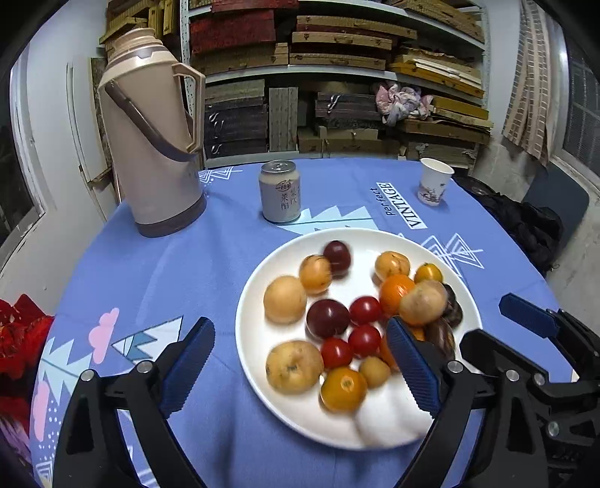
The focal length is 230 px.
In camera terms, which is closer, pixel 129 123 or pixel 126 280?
pixel 129 123

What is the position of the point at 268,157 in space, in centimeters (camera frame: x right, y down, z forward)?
(-19.2, -58.1, 127.3)

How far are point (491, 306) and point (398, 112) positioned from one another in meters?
1.168

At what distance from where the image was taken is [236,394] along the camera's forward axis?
0.596 feet

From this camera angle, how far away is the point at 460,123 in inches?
39.55

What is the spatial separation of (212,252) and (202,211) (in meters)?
0.129

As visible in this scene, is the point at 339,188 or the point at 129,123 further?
the point at 339,188

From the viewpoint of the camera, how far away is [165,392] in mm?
60

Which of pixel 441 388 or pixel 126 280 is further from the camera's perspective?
pixel 126 280

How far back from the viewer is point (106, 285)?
0.272m

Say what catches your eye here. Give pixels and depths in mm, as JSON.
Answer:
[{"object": "drink can", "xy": [280, 192], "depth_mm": 334}, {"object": "streaked tan fruit", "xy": [315, 274], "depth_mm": 235}, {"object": "dark red plum", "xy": [338, 255], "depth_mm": 255}, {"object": "tall beige thermos", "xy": [150, 131], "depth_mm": 244}, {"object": "paper cup", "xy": [434, 180], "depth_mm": 380}, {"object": "white plate", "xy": [375, 424], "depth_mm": 148}]

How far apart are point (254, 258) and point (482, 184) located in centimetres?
170.9

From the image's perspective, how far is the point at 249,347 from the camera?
0.189 metres

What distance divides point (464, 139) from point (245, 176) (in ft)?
4.662

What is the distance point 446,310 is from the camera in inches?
7.31

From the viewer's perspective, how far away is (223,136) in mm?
1160

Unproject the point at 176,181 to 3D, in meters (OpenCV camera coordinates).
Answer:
(-0.209, -0.123, 0.331)

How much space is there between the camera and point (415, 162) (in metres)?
0.591
